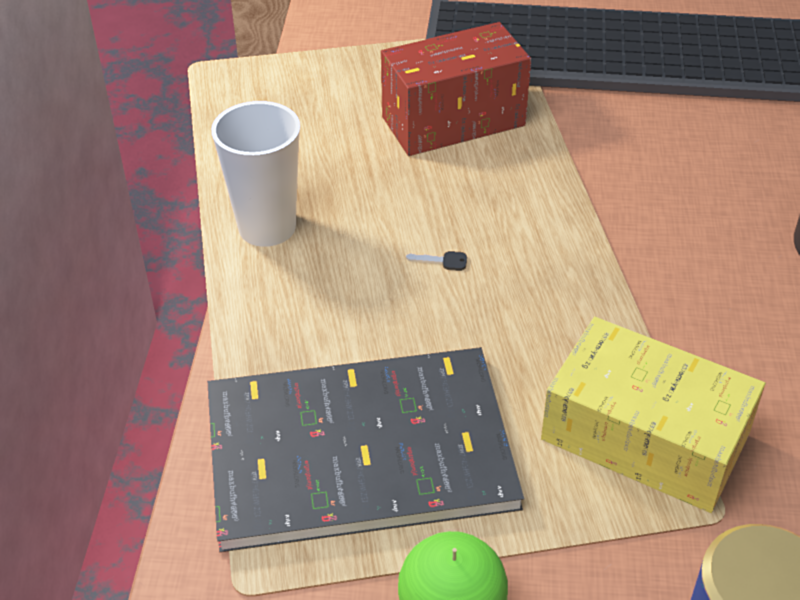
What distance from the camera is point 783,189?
1.065 m

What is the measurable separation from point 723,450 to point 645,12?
0.599 meters

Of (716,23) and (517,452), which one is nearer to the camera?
(517,452)

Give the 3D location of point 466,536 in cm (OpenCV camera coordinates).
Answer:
(4.1, 14.7, 74.3)

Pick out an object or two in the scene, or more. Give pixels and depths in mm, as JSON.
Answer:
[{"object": "box", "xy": [651, 412], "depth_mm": 809}, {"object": "key", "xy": [446, 261], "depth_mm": 993}]

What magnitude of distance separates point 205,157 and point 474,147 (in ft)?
0.812

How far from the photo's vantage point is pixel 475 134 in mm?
1109

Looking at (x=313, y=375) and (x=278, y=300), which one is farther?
(x=278, y=300)

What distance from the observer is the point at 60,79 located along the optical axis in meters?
1.520

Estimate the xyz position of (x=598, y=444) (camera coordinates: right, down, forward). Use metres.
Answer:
(0.138, 0.101, 0.834)

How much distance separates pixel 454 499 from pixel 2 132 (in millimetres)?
789

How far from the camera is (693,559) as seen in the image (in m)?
0.797

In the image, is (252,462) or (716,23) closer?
(252,462)

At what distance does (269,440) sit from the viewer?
848 mm

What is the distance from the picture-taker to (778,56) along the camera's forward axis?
1.182m

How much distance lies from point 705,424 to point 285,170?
38.3 centimetres

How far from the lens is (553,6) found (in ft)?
4.099

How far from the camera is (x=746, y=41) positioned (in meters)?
1.196
